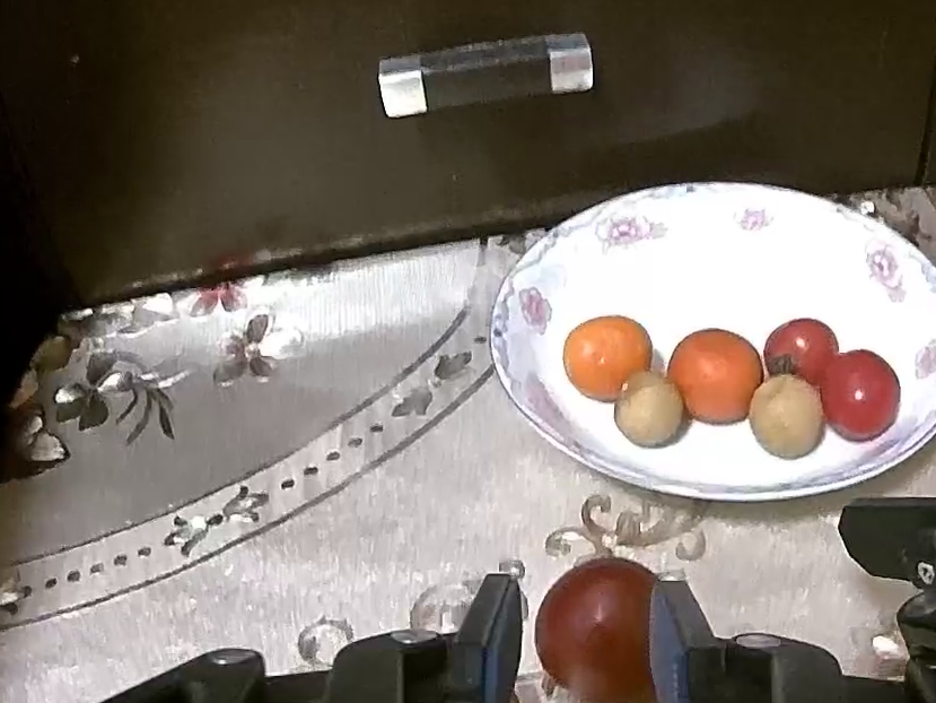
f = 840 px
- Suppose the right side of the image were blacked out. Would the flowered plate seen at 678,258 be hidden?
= yes
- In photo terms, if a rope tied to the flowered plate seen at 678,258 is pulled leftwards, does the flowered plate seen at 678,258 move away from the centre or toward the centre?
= toward the centre
